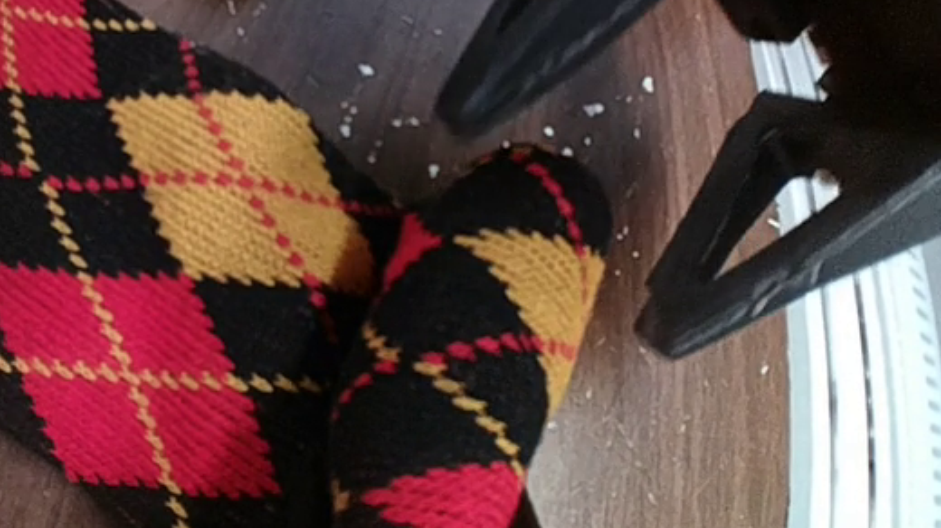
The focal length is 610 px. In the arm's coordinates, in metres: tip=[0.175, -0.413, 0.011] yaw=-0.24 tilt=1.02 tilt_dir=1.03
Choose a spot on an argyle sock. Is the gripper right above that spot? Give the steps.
Argyle sock: pixel (455, 375)
Going straight down, the gripper lands at: (434, 484)
Gap right in the picture ≈ -0.012 m (measured parallel to the ground, though from here the point appears right of the landing spot)
Gap up in the picture ≈ 0.014 m
Picture right, in the arm's axes = (cos(yaw), sin(yaw)) = (cos(-0.24), sin(-0.24)) = (0.971, -0.238)
Picture up, in the arm's axes = (-sin(yaw), cos(yaw)) = (0.238, 0.971)
Move = gap right * picture right + gap up * picture up = -0.012 * (0.971, -0.238) + 0.014 * (0.238, 0.971) = (-0.008, 0.016) m
New position = tip + move = (0.175, -0.413) + (-0.008, 0.016) = (0.167, -0.397) m
Distance to move = sqrt((-0.008)^2 + 0.016^2) = 0.018 m
Lined up (within 0.02 m)? 0.018 < 0.02, so yes
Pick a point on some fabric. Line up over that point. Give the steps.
Fabric: pixel (100, 230)
Going straight down, the gripper lands at: (434, 484)
Gap right in the picture ≈ -0.060 m
Gap up in the picture ≈ 0.035 m
Picture right, in the arm's axes = (cos(yaw), sin(yaw)) = (cos(-0.24), sin(-0.24)) = (0.971, -0.238)
Picture up, in the arm's axes = (-sin(yaw), cos(yaw)) = (0.238, 0.971)
Move = gap right * picture right + gap up * picture up = -0.060 * (0.971, -0.238) + 0.035 * (0.238, 0.971) = (-0.050, 0.048) m
New position = tip + move = (0.175, -0.413) + (-0.050, 0.048) = (0.125, -0.365) m
Distance to move = sqrt((-0.050)^2 + 0.048^2) = 0.069 m
Already lined up (within 0.02 m)? 0.069 >= 0.02, so no
